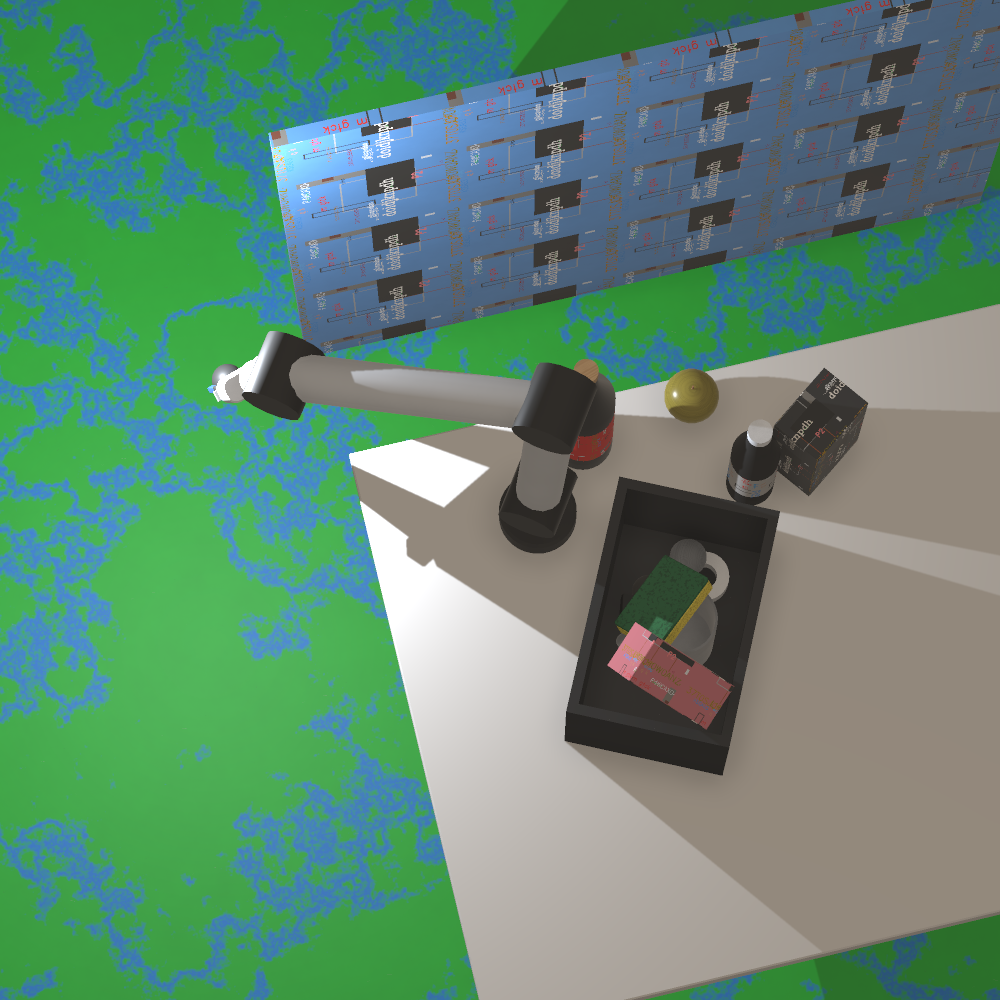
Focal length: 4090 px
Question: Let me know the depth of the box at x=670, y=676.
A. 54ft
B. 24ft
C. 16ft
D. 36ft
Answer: C

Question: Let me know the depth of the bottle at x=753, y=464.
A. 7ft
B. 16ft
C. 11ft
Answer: B

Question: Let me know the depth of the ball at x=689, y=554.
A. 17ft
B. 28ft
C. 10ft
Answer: A

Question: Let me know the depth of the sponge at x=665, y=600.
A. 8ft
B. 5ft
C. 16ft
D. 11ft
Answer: C

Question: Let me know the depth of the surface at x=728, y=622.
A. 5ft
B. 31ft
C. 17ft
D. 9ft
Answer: C

